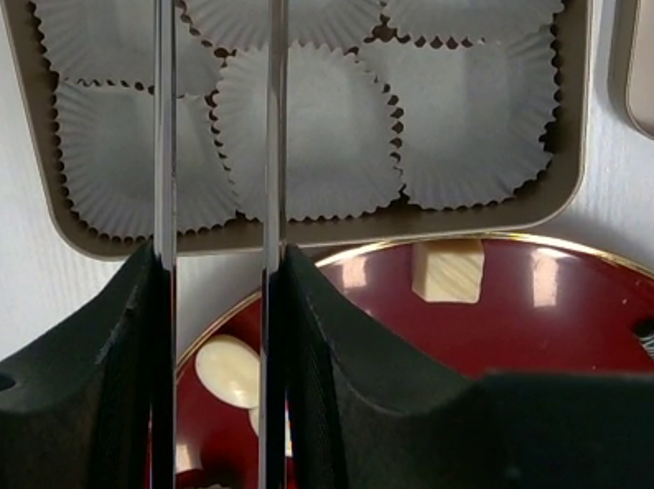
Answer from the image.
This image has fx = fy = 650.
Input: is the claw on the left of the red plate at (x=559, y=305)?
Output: yes
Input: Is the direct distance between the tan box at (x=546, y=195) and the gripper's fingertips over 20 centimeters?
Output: no
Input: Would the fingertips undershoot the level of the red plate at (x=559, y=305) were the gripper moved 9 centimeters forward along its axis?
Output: no
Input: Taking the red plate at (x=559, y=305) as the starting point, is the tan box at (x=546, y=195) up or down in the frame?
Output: up
